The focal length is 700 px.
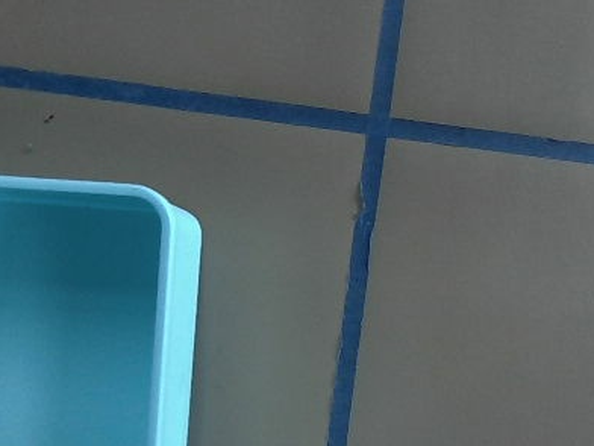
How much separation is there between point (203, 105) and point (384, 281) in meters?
0.126

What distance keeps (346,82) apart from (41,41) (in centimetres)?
15.2

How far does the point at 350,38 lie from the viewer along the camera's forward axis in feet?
1.153

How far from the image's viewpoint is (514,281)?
34.7 centimetres

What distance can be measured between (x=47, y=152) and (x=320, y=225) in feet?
0.460

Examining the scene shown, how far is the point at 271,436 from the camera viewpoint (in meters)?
0.356

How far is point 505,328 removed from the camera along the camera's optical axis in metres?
0.348

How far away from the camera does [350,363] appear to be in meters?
0.353

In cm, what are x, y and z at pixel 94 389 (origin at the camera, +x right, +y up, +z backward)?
(-9.9, -8.2, -35.5)

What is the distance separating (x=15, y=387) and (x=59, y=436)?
3.2 centimetres

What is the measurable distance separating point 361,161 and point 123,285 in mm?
133

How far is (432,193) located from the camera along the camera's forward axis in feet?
1.147

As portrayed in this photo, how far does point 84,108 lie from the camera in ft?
1.181

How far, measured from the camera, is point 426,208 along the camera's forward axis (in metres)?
0.350

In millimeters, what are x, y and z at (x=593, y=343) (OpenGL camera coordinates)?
(151, -62, -345)

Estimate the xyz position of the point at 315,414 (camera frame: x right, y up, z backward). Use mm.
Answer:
(10, -97, -354)

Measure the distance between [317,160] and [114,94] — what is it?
106 millimetres

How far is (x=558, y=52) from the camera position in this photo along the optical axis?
1.131 feet
